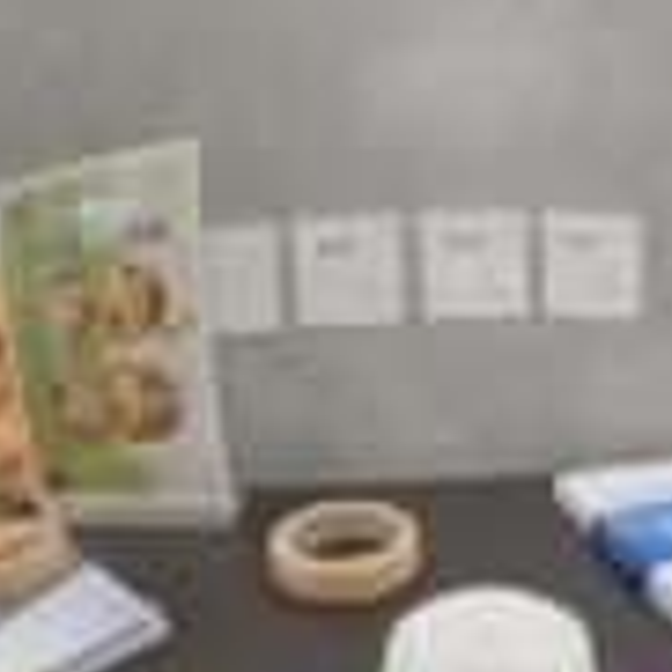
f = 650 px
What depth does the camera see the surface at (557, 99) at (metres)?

0.501 m

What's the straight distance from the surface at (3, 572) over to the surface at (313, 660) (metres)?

0.235 m

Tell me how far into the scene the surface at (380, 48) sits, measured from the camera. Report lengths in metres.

0.509 m

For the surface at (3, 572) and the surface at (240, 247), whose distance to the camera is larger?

The surface at (240, 247)

